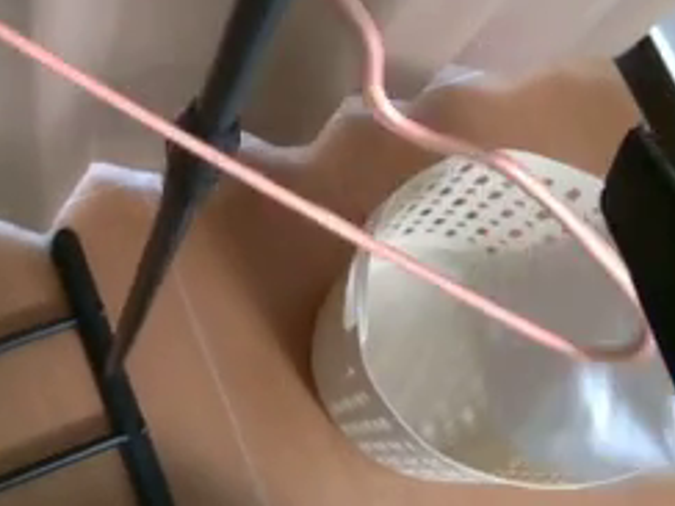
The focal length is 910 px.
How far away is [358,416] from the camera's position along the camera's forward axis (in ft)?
3.631

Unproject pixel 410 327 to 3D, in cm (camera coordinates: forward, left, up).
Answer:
(134.3, -9.9, -10.7)

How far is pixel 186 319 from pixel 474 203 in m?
0.425

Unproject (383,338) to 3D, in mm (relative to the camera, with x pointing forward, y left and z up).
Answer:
(1322, -58, -121)

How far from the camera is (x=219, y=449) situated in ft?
4.006

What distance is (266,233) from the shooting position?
134.3cm

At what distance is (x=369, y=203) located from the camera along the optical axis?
142.2 centimetres

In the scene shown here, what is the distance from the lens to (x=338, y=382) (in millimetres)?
1119

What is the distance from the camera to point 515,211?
125.1 centimetres

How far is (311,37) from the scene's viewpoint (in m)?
1.028

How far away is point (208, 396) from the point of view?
4.063ft

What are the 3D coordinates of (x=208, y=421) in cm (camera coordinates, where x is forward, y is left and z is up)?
(122.8, 18.0, -22.9)

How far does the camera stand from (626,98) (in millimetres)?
1656

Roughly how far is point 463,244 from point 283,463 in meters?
0.412
